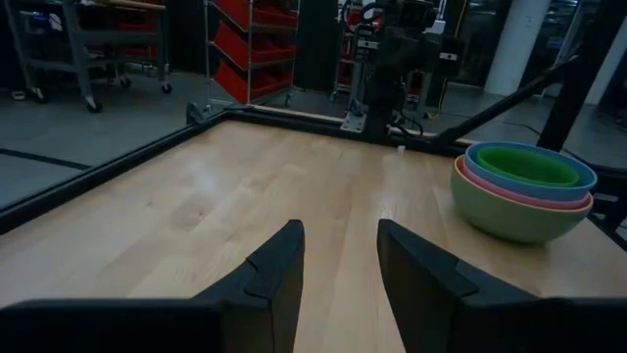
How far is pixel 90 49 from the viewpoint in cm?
335.4

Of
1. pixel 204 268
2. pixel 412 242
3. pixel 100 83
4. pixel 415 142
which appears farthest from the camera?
pixel 100 83

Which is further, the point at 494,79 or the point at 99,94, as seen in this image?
the point at 494,79

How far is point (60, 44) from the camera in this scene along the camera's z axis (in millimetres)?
3004

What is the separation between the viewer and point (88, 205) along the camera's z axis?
397mm

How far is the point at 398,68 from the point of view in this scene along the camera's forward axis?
1.680 feet

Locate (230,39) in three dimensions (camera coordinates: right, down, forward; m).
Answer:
(-0.838, -1.371, 3.104)

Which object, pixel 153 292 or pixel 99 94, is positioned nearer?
pixel 153 292

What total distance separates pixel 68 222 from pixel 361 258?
1.121 ft

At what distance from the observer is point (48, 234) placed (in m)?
0.340

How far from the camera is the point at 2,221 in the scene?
0.334 metres

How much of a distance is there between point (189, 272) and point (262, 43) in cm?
344.1

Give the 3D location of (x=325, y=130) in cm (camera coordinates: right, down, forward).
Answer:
(2.3, -11.6, 76.4)

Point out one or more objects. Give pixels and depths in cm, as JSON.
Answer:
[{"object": "dull green outermost bowl", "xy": [509, 212], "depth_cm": 39.2}, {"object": "bright green bowl", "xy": [526, 164], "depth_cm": 47.3}]

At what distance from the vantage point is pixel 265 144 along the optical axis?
0.658 metres

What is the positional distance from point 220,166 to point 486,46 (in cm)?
528.1

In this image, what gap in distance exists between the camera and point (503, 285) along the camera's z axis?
0.207ft

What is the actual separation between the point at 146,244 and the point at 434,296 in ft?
1.141
